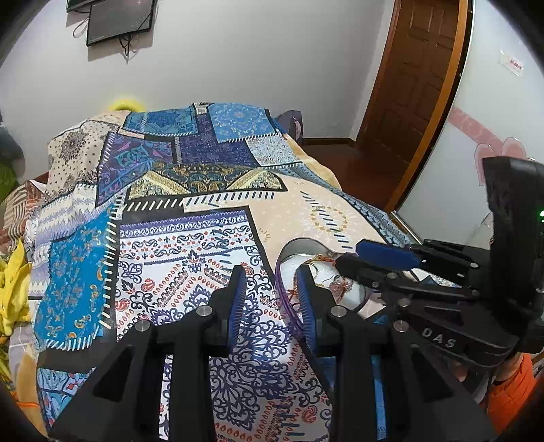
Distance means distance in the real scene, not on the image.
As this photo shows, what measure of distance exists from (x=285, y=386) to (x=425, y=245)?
0.556 ft

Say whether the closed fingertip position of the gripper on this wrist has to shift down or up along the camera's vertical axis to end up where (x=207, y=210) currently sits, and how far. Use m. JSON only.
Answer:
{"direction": "up", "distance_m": 0.045}

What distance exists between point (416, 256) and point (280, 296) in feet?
0.397

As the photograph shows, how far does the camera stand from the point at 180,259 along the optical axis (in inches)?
8.31

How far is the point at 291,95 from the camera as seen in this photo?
4.674ft

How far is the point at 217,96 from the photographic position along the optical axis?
3.895 feet

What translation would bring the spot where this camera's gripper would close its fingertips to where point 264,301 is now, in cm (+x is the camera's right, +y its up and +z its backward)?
(-0.8, -4.7, -6.8)

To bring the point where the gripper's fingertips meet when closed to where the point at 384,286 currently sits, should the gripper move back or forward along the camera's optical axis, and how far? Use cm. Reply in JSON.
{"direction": "back", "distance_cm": 2.0}

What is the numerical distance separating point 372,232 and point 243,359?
0.772 feet

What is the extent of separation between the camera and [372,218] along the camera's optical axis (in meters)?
0.307

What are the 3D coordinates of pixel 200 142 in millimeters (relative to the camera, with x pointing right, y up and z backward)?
(-215, 228, -570)

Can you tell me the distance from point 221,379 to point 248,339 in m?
0.046

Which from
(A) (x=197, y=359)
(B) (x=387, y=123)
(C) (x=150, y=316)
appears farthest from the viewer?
(B) (x=387, y=123)

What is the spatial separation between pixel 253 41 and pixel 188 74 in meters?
0.466

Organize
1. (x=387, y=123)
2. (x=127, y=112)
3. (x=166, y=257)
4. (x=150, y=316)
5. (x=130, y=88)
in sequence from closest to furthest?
(x=150, y=316) < (x=166, y=257) < (x=127, y=112) < (x=130, y=88) < (x=387, y=123)

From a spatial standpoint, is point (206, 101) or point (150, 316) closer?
point (150, 316)

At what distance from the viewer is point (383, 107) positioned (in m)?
1.553

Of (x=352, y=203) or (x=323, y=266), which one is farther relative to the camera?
(x=352, y=203)

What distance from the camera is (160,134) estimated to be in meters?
0.545

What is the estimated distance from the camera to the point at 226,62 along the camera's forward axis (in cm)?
103.1

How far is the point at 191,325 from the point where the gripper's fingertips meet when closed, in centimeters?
6.9

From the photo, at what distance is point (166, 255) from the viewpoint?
0.688ft

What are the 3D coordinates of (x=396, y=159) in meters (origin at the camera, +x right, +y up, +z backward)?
(1.127, 0.540, -1.597)

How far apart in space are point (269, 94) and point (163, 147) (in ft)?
3.713

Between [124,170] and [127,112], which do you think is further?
[127,112]

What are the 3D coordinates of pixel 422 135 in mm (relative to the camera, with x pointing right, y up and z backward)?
(1228, 688, -1289)

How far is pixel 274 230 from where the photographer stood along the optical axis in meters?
0.265
